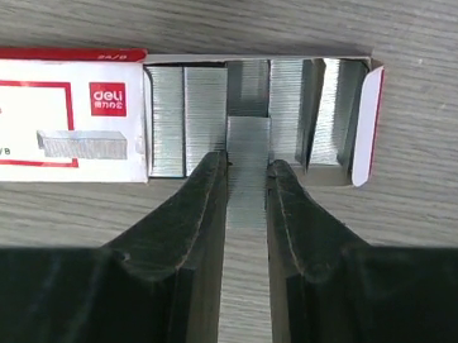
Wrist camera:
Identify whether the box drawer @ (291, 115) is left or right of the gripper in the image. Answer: Right.
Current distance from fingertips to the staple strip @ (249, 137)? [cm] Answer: 1.0 centimeters.
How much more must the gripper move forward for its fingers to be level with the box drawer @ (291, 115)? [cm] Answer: 1.4 centimeters.
